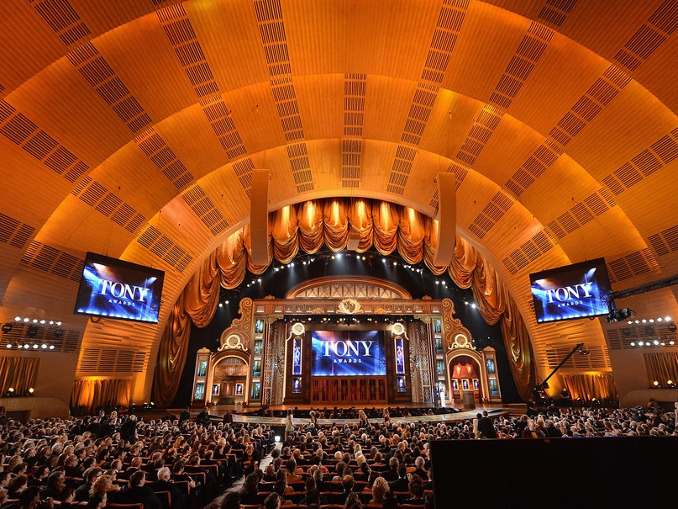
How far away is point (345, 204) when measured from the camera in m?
19.9

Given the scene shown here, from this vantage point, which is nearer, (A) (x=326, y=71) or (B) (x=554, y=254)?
(A) (x=326, y=71)

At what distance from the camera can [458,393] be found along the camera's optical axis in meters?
21.4

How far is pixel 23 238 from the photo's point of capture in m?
10.7

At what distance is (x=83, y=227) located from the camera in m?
12.8

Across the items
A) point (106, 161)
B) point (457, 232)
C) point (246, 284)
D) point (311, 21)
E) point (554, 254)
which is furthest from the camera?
point (246, 284)

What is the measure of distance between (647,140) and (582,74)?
264 cm

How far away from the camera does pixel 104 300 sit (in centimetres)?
1167

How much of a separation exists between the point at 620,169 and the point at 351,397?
17.9 metres

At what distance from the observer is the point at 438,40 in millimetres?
9951

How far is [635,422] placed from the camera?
817 centimetres

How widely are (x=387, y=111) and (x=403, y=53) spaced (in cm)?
299

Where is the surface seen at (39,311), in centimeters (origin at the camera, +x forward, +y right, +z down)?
(1212, -973, 186)

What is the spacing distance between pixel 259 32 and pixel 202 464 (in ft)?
34.0

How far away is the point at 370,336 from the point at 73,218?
16.3 meters

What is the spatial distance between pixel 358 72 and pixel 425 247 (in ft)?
34.9

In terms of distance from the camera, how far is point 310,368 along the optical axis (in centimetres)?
2231

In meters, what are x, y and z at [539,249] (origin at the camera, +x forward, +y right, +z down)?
(15.34, 8.78, -0.22)

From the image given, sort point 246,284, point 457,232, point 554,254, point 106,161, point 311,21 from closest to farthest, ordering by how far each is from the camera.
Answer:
1. point 311,21
2. point 106,161
3. point 554,254
4. point 457,232
5. point 246,284

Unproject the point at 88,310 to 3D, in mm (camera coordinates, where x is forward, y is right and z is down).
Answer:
(11315, -7641, 1722)

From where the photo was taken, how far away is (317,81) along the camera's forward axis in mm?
12610

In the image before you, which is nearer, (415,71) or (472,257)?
(415,71)

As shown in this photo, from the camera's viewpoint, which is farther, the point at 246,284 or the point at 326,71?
the point at 246,284
